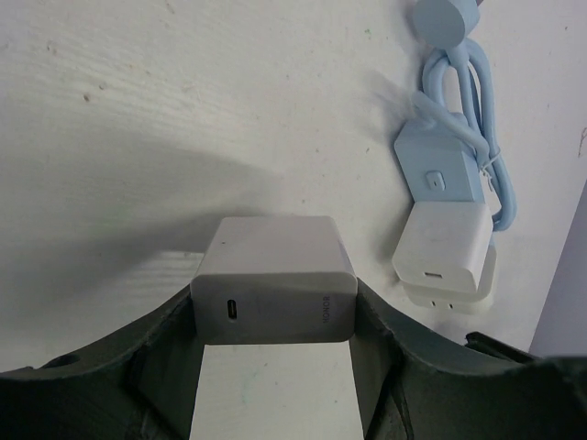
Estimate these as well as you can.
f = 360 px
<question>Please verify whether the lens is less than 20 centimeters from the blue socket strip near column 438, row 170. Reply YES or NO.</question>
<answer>NO</answer>
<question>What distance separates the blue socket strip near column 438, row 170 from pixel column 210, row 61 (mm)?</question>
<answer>161 millimeters</answer>
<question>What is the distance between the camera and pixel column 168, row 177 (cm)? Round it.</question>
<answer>16 centimeters</answer>
